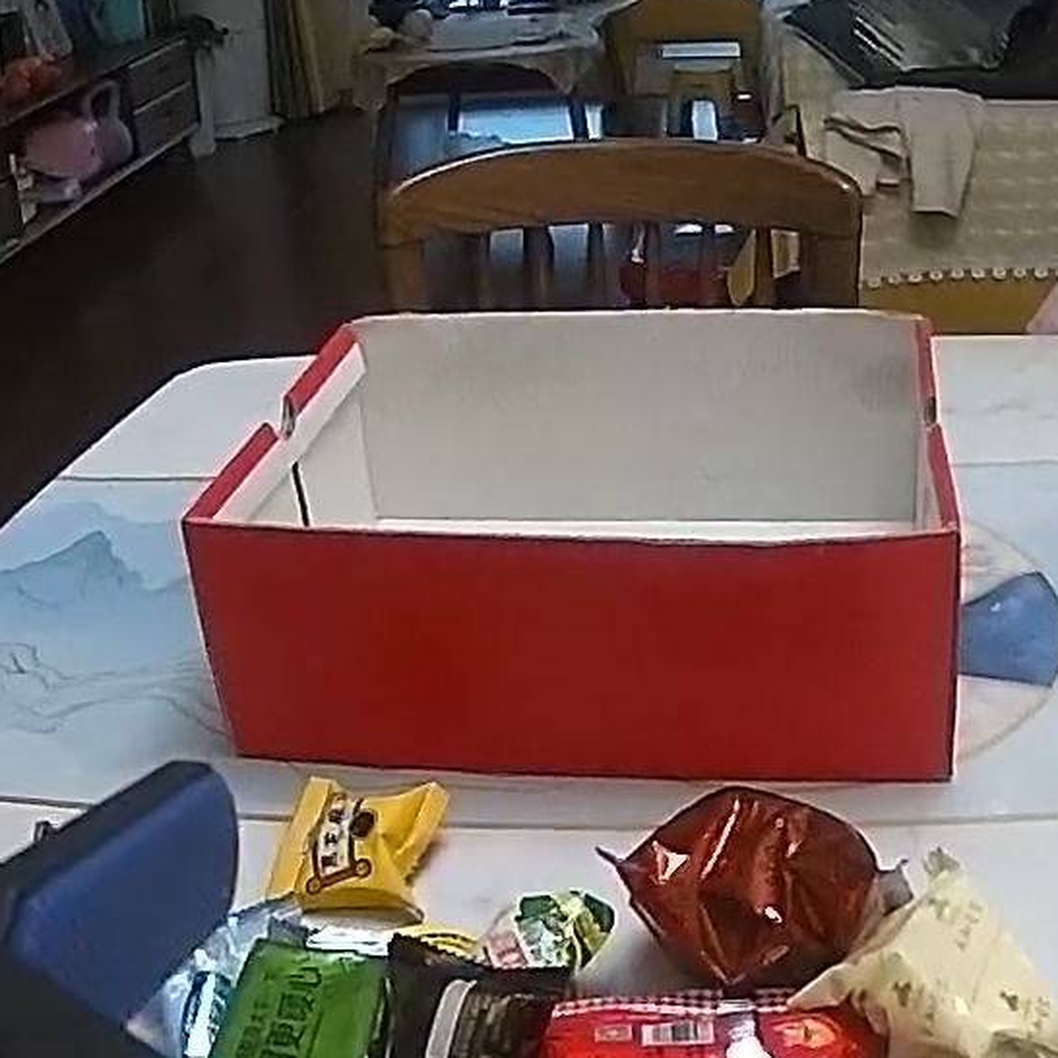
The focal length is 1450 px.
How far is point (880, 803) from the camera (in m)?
0.51
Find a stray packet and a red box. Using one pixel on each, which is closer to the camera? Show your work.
Stray packet: at (960, 1004), depth ~ 36.8 cm
Red box: at (669, 621), depth ~ 49.4 cm
Depths: 36.8 < 49.4
Answer: stray packet
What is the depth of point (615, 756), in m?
0.53
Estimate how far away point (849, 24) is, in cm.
287.5
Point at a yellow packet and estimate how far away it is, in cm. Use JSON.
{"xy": [347, 847], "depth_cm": 46.8}
